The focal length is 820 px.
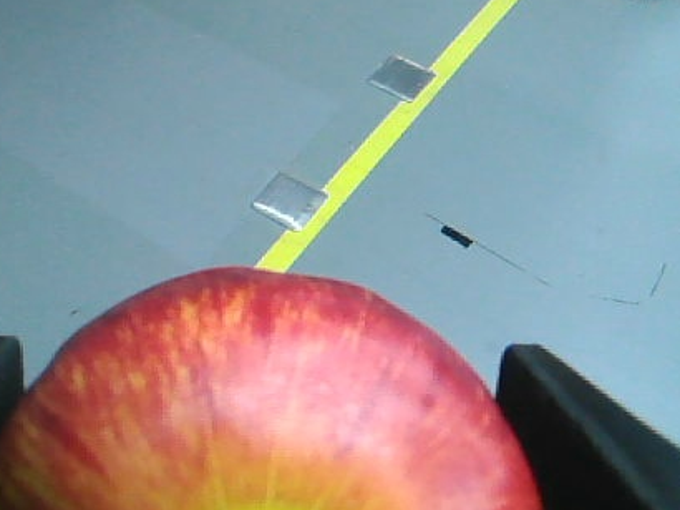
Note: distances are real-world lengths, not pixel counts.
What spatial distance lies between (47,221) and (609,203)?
1118 mm

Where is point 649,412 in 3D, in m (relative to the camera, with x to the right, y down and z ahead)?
(0.502, 0.255, 1.433)

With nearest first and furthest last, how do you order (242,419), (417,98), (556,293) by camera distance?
(242,419) → (556,293) → (417,98)

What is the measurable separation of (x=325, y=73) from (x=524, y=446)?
1.811 meters

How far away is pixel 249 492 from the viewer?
95 millimetres

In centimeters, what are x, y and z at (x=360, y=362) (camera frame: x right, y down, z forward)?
(0.2, 1.3, 10.4)

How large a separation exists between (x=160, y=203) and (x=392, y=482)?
1.580m

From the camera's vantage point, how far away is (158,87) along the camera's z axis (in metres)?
1.818

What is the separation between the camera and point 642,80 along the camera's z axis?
6.238ft

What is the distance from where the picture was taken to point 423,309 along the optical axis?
1.521 metres

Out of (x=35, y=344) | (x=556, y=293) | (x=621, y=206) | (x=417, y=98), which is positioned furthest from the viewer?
(x=417, y=98)

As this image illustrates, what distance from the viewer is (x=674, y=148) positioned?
1787mm

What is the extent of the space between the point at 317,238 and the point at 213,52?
588 mm

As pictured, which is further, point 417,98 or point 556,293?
point 417,98

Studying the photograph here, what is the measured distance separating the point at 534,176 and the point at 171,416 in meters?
1.688

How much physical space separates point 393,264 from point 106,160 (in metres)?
0.639

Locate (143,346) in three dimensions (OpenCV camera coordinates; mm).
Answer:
(-25, 11, 102)

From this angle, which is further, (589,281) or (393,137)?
(393,137)

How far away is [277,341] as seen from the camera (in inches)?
4.03

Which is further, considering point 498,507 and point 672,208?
point 672,208

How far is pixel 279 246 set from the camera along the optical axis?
1.587 meters

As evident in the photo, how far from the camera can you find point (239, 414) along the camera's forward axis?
0.096m

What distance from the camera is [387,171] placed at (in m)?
1.708
